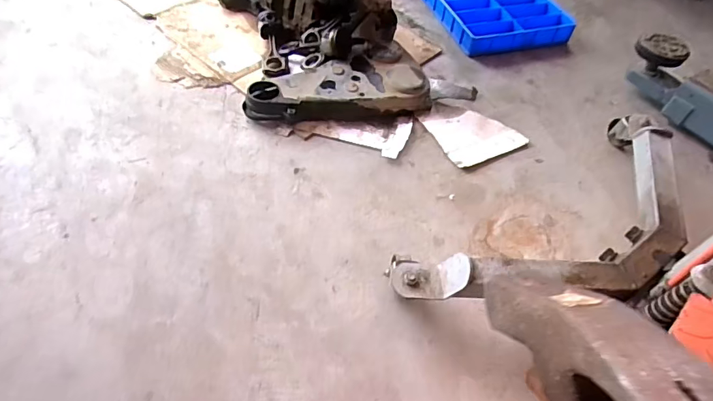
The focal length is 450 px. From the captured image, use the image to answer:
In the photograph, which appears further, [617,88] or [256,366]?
[617,88]

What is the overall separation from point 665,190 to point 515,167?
0.950ft

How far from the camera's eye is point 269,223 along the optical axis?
869mm

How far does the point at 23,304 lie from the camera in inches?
29.04

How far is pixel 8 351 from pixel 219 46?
0.835m

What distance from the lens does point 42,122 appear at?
3.240ft

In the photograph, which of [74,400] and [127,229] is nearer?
[74,400]

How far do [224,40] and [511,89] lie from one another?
77.8cm

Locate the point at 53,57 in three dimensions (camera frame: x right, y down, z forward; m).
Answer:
(-0.771, -0.364, 1.143)

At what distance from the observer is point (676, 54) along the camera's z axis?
1.111 metres

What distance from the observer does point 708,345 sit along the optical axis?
1.099 ft

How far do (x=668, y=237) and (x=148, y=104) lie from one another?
109.7cm

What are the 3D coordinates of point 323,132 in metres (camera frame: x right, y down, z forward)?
(-0.076, -0.155, 1.028)

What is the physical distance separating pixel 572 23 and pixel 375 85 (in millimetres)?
690

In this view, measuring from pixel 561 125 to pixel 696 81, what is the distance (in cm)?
31.0

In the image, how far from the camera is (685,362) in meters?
0.124

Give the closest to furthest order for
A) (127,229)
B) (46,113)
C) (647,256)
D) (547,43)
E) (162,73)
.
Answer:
(647,256)
(127,229)
(46,113)
(162,73)
(547,43)

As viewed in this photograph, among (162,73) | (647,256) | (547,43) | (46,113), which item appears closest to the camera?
(647,256)

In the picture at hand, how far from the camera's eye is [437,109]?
43.39 inches

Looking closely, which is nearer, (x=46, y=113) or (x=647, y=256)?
(x=647, y=256)

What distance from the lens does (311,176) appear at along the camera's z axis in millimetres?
949

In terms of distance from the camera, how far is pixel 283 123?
1.034 m

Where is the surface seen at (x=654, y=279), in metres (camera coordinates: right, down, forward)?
(0.465, 0.124, 0.700)
